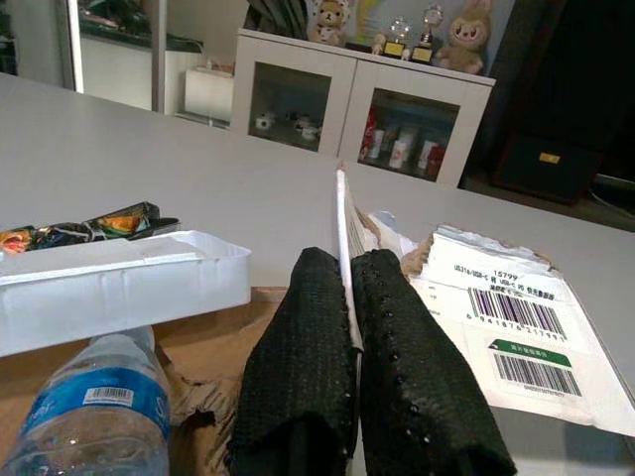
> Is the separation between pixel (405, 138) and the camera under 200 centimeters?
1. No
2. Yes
2
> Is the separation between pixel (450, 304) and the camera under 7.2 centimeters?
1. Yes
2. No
2
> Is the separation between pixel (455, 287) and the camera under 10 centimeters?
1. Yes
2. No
2
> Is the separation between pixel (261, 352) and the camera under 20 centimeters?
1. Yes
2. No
1
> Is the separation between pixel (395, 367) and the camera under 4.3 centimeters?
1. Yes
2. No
2
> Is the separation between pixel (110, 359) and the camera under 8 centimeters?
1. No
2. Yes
1
